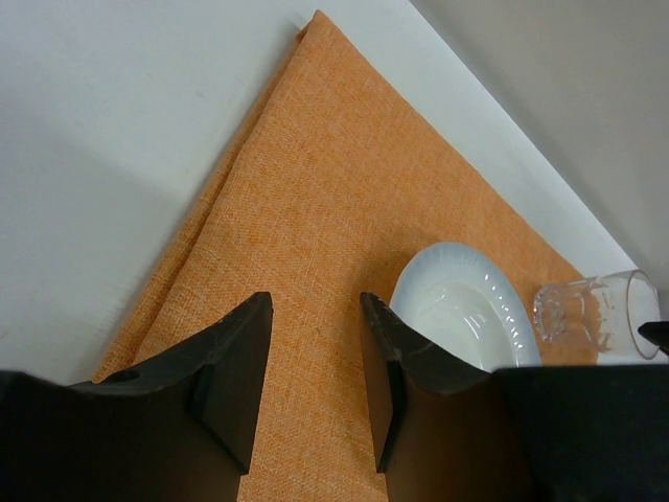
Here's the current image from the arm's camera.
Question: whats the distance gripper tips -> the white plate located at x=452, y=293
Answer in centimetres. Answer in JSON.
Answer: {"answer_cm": 19.0}

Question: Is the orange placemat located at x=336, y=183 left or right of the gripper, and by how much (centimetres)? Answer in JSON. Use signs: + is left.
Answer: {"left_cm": -0.5}

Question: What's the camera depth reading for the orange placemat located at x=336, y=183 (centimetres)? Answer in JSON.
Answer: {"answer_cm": 28.9}

